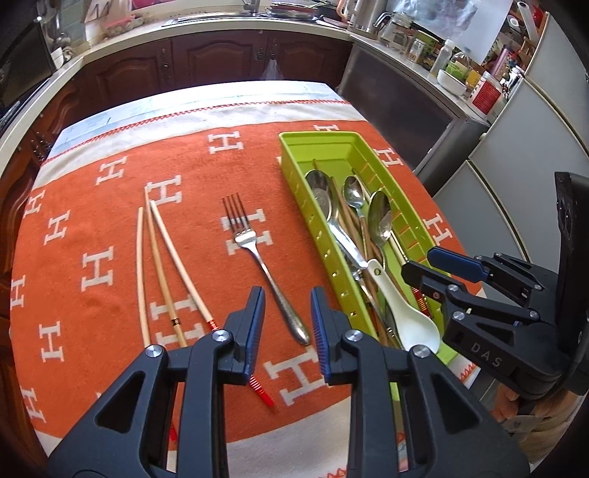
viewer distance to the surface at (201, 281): 20 cm
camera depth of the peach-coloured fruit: not in view
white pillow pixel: not visible
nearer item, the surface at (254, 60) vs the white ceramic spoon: the white ceramic spoon
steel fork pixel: (274, 286)
